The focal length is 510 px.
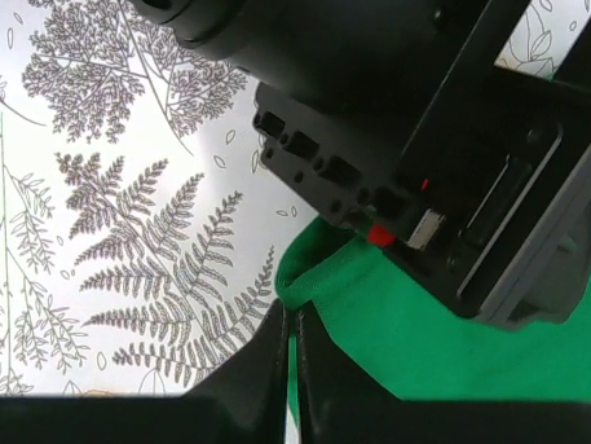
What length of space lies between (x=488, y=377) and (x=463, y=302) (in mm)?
119

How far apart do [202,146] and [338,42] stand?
14.0 cm

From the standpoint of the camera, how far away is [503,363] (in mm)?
204

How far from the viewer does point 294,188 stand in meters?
0.141

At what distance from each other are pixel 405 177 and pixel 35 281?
8.28 inches

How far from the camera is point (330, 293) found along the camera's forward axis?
0.161m

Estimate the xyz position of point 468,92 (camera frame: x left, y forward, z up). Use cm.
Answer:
(-3.6, 10.5, 2.7)

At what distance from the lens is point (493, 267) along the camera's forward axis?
0.102 meters

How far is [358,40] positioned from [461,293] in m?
0.055

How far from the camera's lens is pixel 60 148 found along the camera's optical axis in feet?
0.784

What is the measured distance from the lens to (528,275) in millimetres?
106

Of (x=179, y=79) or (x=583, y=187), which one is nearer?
(x=583, y=187)

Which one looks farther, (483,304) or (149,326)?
(149,326)

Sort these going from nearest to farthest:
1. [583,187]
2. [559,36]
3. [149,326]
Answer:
[583,187] < [559,36] < [149,326]

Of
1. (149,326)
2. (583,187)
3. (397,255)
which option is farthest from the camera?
(149,326)

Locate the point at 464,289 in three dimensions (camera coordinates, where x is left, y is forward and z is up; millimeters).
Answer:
(-35, 105, -14)

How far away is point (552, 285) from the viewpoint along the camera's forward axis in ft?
0.460

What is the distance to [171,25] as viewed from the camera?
0.101 metres

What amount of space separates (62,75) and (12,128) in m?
0.036

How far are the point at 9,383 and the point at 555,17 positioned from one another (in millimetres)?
308

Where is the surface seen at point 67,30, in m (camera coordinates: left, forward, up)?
(0.103, 0.233, 0.087)

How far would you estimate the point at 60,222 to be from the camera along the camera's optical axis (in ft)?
0.799

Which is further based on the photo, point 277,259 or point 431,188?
point 277,259
